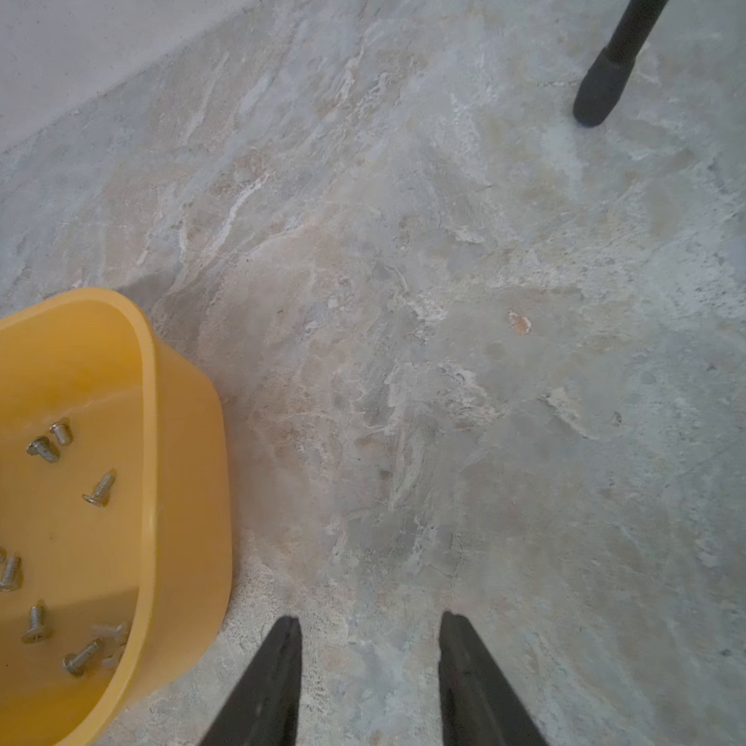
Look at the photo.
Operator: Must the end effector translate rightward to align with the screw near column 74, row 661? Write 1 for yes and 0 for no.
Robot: 0
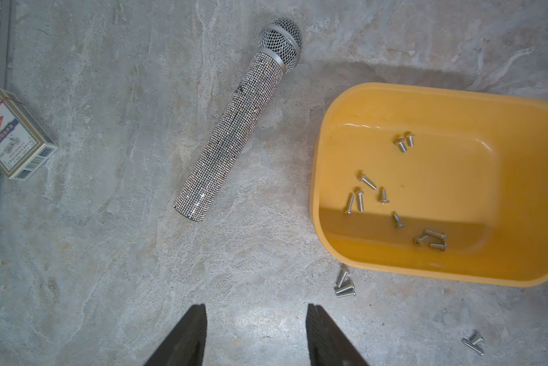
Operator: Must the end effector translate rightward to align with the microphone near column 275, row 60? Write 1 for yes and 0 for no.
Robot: 1
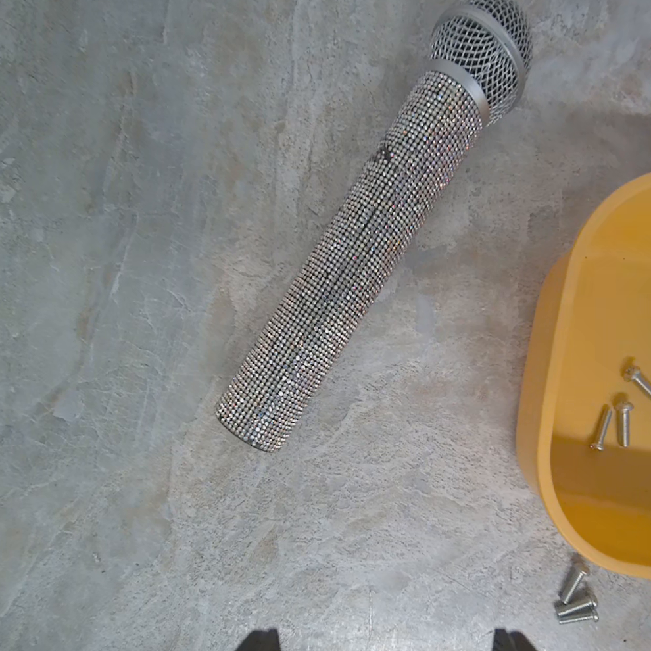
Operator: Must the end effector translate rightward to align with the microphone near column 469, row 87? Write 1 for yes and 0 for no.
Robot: 1
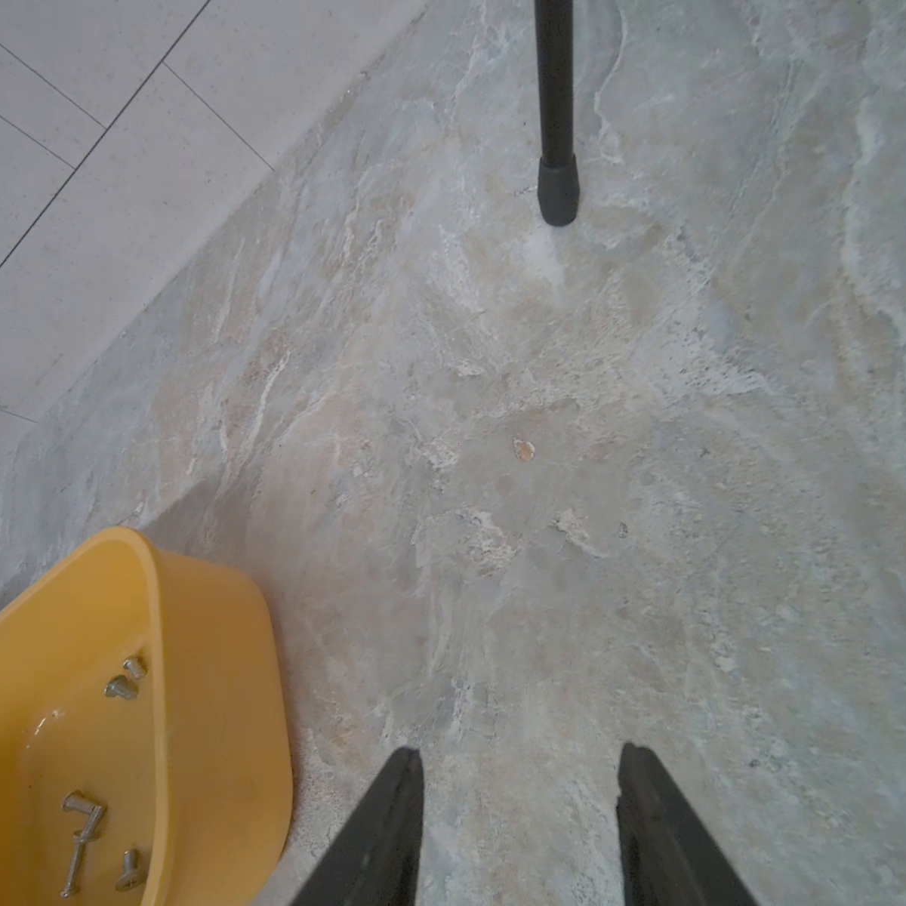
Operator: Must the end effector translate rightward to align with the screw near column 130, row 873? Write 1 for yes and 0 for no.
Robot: 0
